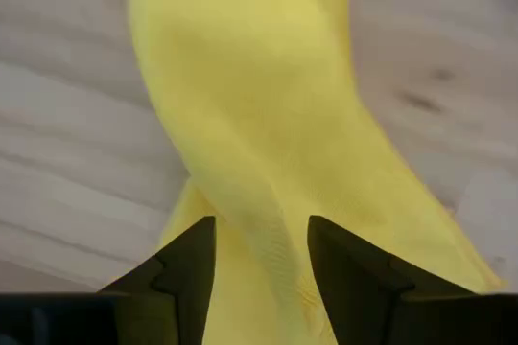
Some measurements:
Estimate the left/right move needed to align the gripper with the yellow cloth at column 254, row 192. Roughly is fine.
3mm to the left.
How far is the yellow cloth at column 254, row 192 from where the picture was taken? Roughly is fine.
166mm.
